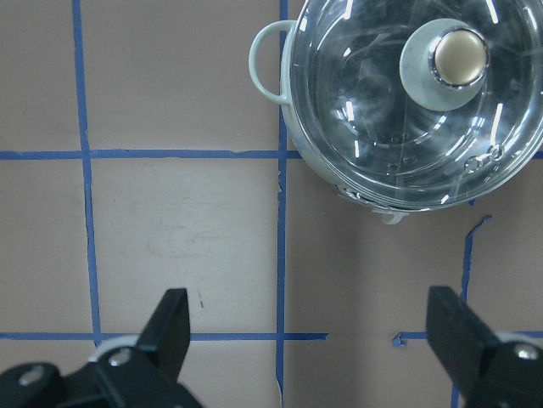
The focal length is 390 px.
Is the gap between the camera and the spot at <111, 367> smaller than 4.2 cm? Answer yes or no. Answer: No.
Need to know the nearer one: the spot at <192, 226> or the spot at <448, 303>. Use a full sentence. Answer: In the comparison between the spot at <192, 226> and the spot at <448, 303>, the closer to the camera is the spot at <448, 303>.
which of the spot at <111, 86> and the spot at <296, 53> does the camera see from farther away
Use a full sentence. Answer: Of the spot at <111, 86> and the spot at <296, 53>, the more remote from the camera is the spot at <111, 86>.
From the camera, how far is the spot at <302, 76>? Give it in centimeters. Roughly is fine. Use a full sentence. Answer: The picture puts the spot at <302, 76> at a depth of 34 cm.
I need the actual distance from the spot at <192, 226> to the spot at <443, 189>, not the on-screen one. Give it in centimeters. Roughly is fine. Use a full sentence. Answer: The vector from the spot at <192, 226> to the spot at <443, 189> has a length of 29 cm.
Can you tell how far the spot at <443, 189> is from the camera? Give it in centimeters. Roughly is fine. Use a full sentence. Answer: Measured from the camera, the spot at <443, 189> is 35 cm away.
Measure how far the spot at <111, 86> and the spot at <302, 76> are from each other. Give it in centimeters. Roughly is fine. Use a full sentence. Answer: The distance of the spot at <111, 86> from the spot at <302, 76> is about 27 cm.
